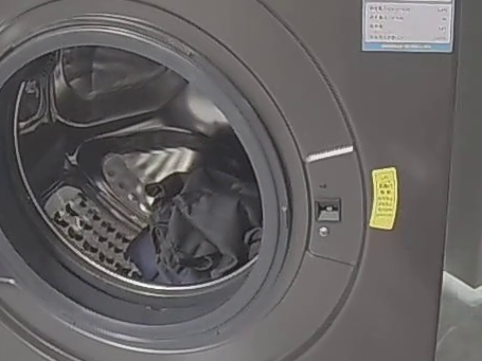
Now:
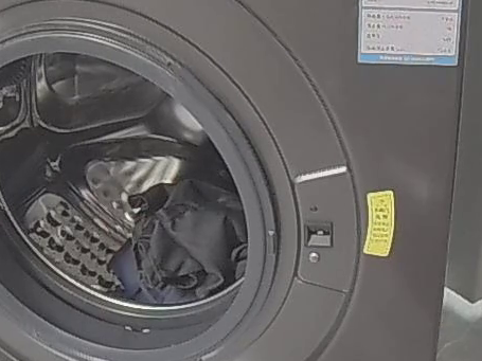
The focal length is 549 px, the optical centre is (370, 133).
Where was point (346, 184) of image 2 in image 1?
[353, 163]
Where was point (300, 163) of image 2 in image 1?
[310, 143]
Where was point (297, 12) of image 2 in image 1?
[307, 5]
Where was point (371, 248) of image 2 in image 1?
[376, 221]
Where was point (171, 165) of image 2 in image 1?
[184, 156]
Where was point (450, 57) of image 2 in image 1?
[446, 45]
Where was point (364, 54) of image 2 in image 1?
[368, 43]
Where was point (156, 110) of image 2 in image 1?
[169, 103]
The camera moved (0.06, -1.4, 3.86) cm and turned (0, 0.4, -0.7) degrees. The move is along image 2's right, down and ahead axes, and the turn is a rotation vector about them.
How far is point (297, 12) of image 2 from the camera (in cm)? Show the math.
In image 1: (307, 5)
Lens distortion: small
Without the rotation = (307, 5) rotated by (0, -0.4, 0.7) degrees = (305, 4)
Parallax in x = 305 - 297 = 8 px, too small to triangulate
Depth ~ 35.1 cm
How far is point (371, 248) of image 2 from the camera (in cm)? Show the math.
In image 1: (376, 221)
Lens distortion: small
Without the rotation = (376, 221) rotated by (0, -0.4, 0.7) degrees = (371, 221)
Parallax in y = 221 - 248 = -27 px
Pixels from centre = 221 - 133 = 88 px
Depth = (focal length * move down - pixels from centre * move ahead) / parallax = (549 * (-1.4) - 88 * 3.86) / (-27) = (-768.6 - 339.68) / (-27) = -1108.28 / (-27) = 41.0 cm
